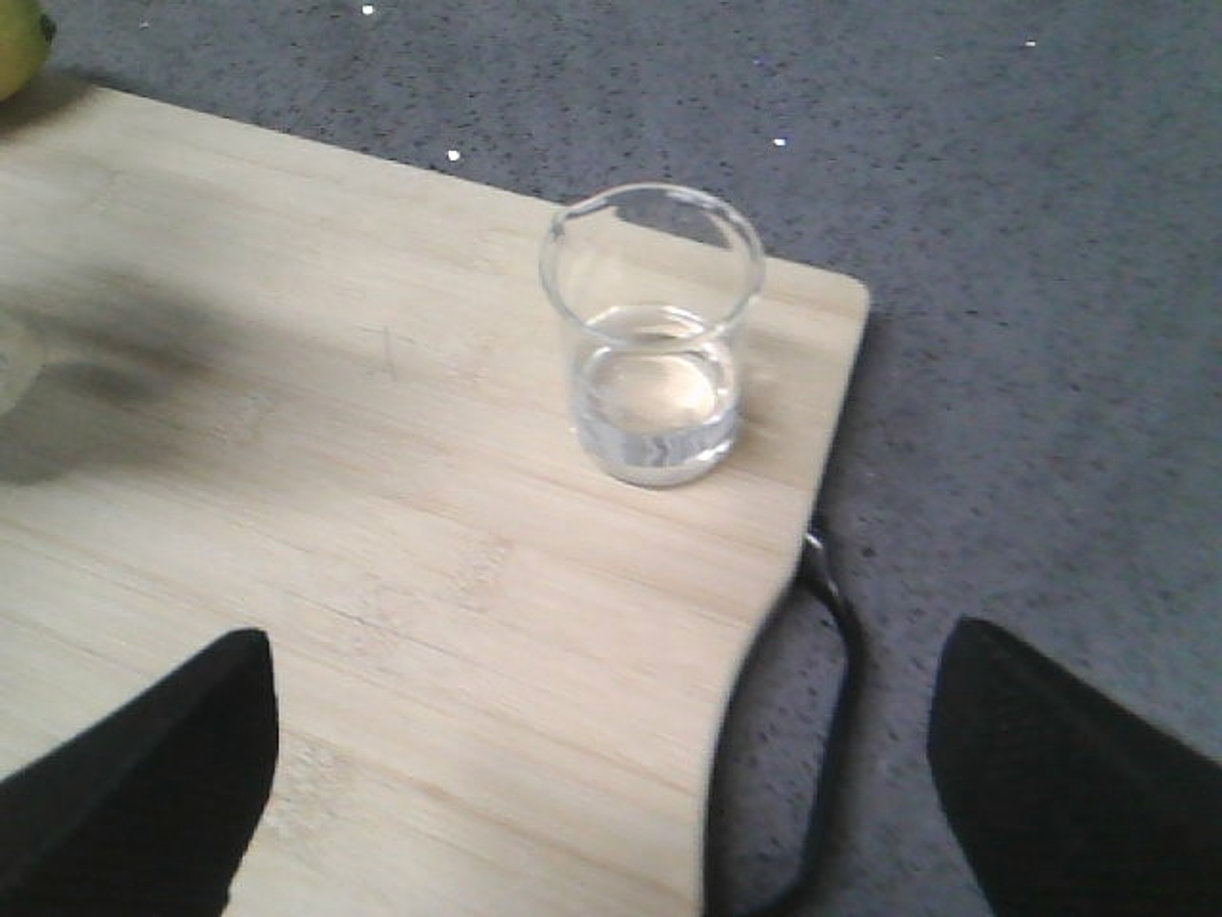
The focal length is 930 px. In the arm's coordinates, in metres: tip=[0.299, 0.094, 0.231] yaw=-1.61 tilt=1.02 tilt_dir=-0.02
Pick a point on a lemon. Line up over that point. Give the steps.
Lemon: at (27, 29)
Spot straight below the gripper: (646, 869)
Gap right in the picture: about -0.195 m
Gap up in the picture: about 0.262 m
Picture right, in the arm's axes = (cos(yaw), sin(yaw)) = (cos(-1.61), sin(-1.61)) = (-0.039, -0.999)
Picture up, in the arm's axes = (-sin(yaw), cos(yaw)) = (0.999, -0.039)
Move = gap right * picture right + gap up * picture up = -0.195 * (-0.039, -0.999) + 0.262 * (0.999, -0.039) = (0.269, 0.185) m
New position = tip + move = (0.299, 0.094) + (0.269, 0.185) = (0.568, 0.279) m
Distance to move = sqrt(0.269^2 + 0.185^2) = 0.326 m
Lined up to begin with (within 0.02 m)? 0.326 >= 0.02, so no
